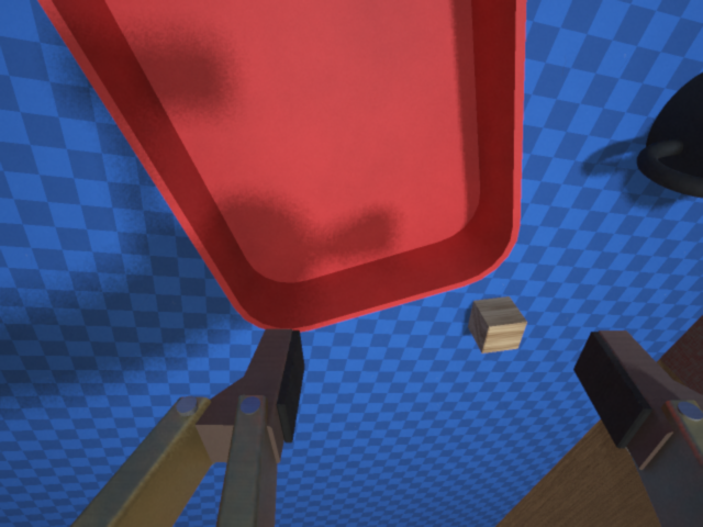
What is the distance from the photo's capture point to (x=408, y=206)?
260 millimetres

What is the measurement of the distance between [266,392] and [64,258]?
233 mm

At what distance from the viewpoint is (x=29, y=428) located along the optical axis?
1.143 feet

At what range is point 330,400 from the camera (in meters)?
0.39

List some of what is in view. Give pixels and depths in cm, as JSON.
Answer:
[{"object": "cube", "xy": [497, 324], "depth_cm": 30.5}, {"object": "bin", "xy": [320, 139], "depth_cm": 22.5}]

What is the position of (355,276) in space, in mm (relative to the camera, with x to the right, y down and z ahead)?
(3, 9, 276)

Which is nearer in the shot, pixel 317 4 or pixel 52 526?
pixel 317 4

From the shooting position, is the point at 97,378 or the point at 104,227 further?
the point at 97,378

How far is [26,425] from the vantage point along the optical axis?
0.34 meters

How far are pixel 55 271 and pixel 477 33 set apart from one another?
0.981 ft

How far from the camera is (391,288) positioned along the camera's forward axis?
0.842 feet

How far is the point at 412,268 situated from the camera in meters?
0.27

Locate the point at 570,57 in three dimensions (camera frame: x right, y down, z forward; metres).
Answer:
(0.127, -0.119, 0.220)

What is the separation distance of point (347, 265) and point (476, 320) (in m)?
0.13

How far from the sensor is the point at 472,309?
33.2 cm

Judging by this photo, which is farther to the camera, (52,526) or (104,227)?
(52,526)

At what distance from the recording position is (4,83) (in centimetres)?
18.9

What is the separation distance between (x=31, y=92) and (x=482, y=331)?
0.33 meters
